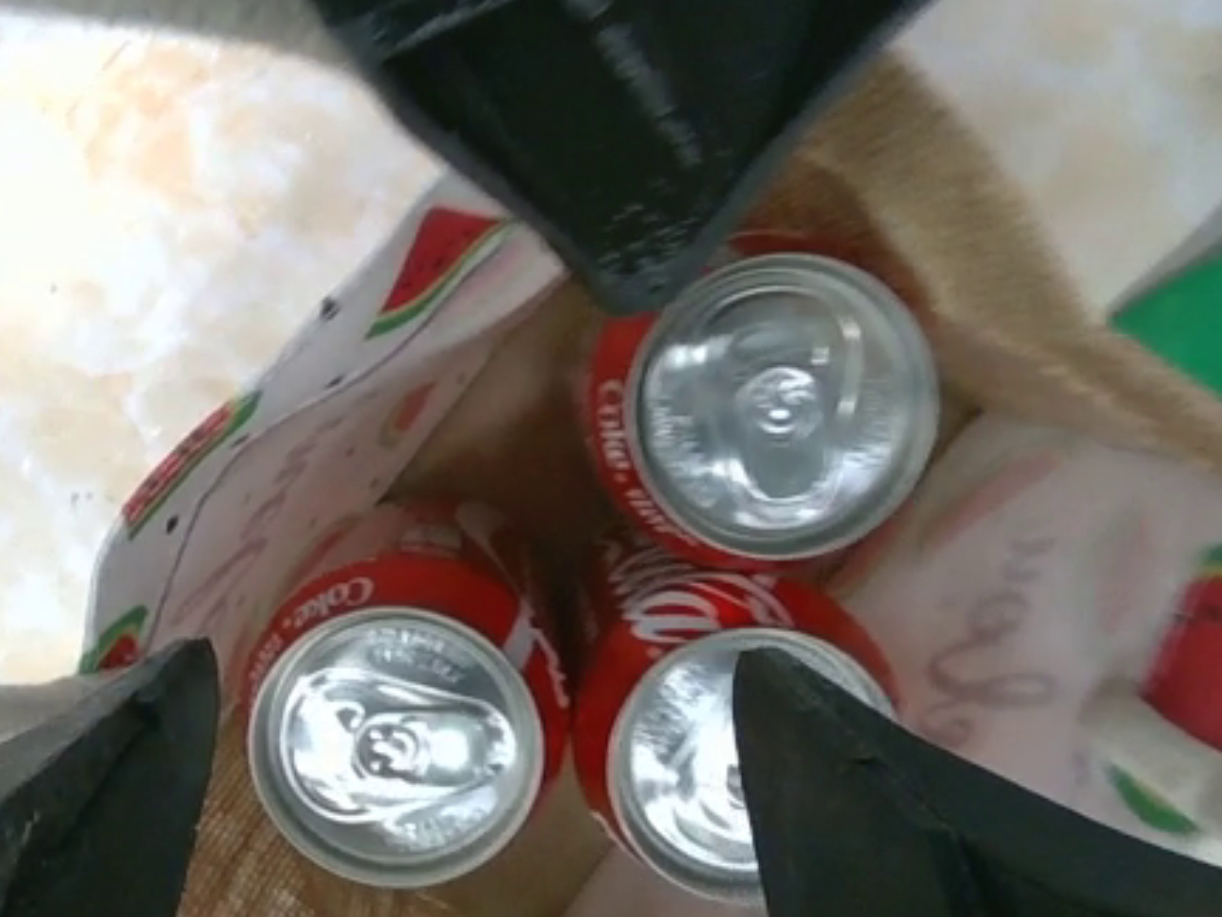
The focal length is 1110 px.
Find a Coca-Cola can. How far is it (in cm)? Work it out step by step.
Position in the image: (762, 420)
Edge pixels: (617, 500), (913, 318)
Span in pixels = √((913 − 617)² + (500 − 318)²) = 347 px
True span ≈ 6.1 cm
Distance from the camera = focal length × true span ÷ span in pixels = 1110 × 6.1 ÷ 347 = 19.5 cm
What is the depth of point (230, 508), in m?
0.205
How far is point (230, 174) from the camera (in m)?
0.299
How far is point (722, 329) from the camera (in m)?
0.194
